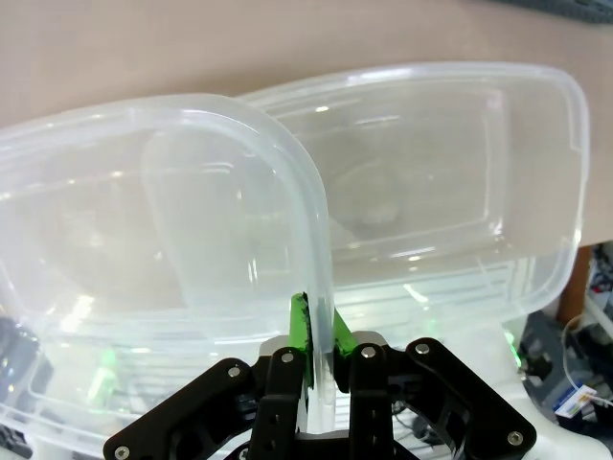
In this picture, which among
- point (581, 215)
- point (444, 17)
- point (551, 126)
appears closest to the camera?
point (444, 17)

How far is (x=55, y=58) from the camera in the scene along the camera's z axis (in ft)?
0.829

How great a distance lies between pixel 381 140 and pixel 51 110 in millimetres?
338

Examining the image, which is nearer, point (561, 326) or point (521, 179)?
point (521, 179)

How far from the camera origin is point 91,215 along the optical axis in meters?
0.308

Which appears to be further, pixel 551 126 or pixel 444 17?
pixel 551 126

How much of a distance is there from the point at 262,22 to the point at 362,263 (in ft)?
0.811

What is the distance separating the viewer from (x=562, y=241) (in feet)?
1.111

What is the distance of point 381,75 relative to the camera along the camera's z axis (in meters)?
0.270

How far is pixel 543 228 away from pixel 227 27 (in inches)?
15.15

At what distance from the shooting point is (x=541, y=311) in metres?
1.478

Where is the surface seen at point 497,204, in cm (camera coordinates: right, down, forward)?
(19.6, -3.3, 32.1)

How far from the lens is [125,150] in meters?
0.278

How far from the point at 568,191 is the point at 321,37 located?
31.0cm

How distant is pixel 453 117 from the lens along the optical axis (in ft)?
0.931

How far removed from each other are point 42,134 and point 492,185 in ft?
1.529

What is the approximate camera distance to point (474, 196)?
1.043 ft

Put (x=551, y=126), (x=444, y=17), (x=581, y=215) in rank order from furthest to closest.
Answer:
(x=581, y=215) > (x=551, y=126) > (x=444, y=17)

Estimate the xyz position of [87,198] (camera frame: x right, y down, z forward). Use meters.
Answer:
(-0.220, -0.038, 0.300)

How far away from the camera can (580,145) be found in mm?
287

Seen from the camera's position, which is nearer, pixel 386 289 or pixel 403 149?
pixel 403 149

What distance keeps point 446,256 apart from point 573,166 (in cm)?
18.3

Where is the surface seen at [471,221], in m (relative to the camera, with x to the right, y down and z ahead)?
(0.169, -0.016, 0.330)
